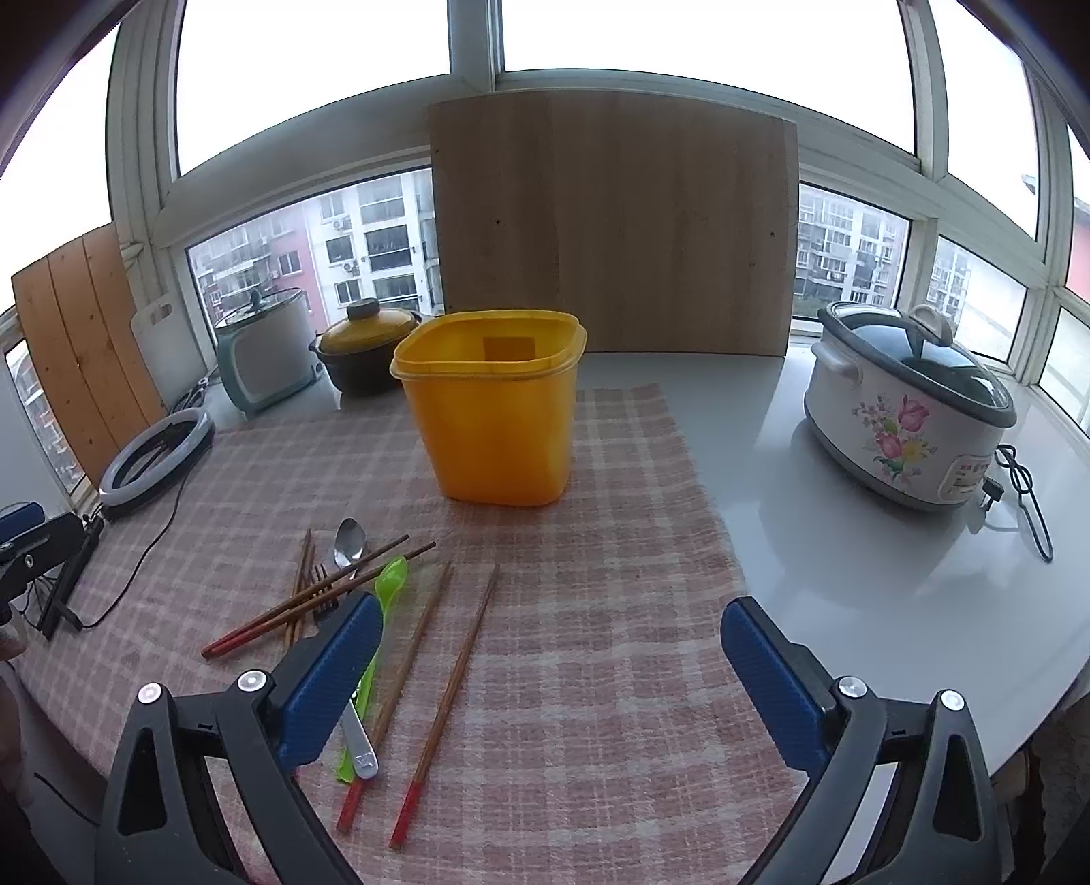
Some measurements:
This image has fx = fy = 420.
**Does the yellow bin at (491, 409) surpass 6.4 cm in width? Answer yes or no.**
Yes

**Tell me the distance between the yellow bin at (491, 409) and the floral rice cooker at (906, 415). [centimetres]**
36.7

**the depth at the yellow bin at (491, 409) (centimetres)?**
29.3

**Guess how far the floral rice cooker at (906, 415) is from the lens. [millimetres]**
275

